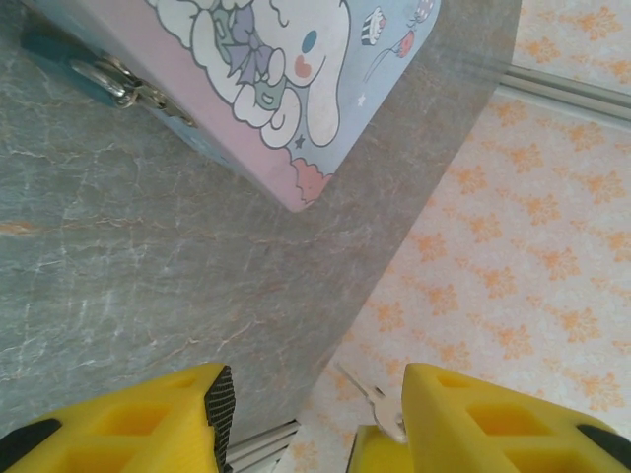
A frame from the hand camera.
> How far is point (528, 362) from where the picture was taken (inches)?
23.2 in.
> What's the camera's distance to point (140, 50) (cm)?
8.8 cm.
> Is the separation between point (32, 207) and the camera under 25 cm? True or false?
True.
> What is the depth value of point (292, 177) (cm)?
16.2 cm.
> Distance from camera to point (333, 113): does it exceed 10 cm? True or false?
True.
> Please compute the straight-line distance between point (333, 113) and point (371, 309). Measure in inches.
22.3 in.
